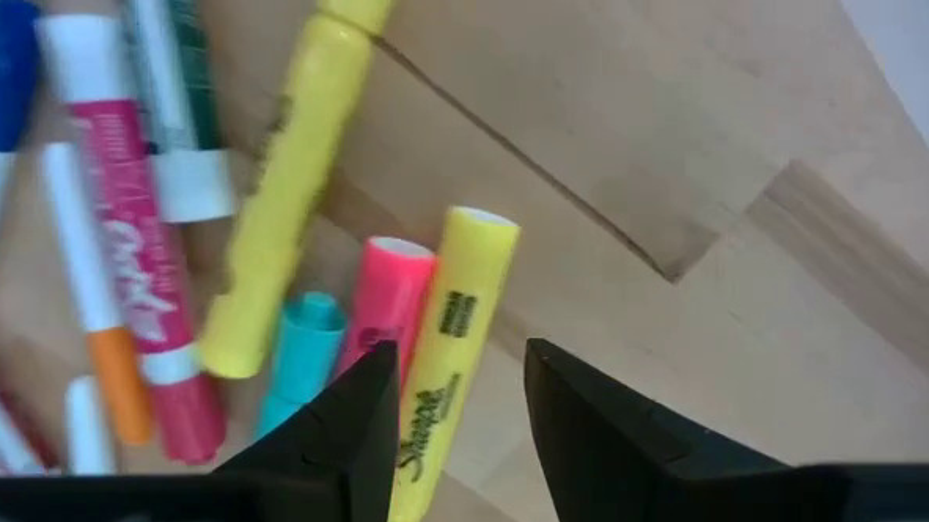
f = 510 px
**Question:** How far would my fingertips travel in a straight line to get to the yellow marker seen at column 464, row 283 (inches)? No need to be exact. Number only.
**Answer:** 1

